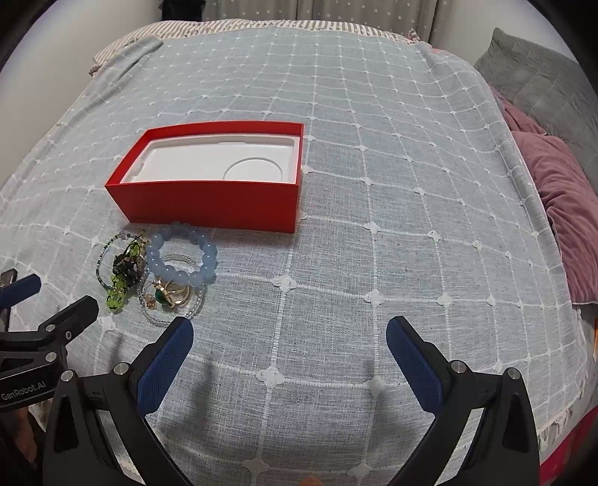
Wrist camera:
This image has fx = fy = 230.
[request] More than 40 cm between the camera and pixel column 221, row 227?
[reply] No
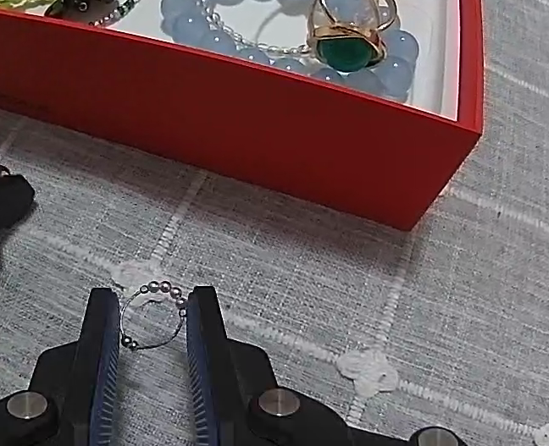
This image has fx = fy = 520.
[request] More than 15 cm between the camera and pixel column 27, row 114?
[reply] Yes
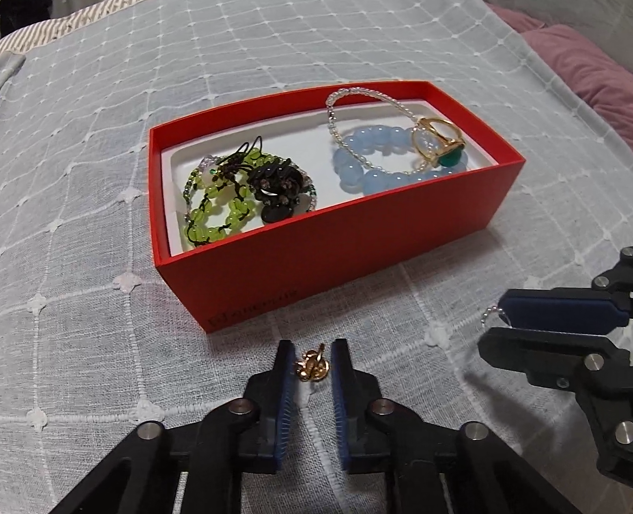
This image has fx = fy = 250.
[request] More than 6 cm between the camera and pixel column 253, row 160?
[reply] Yes
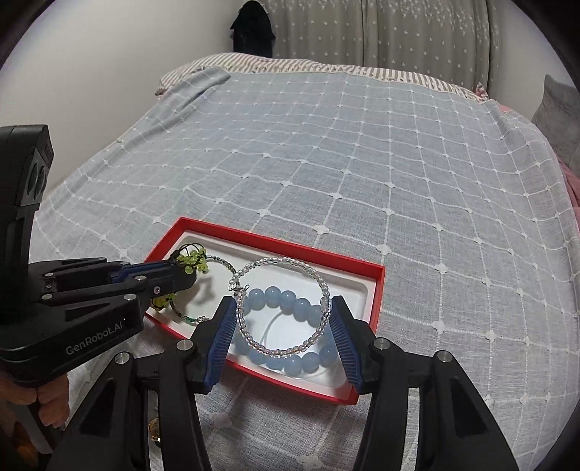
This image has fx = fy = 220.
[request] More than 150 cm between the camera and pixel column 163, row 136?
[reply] No
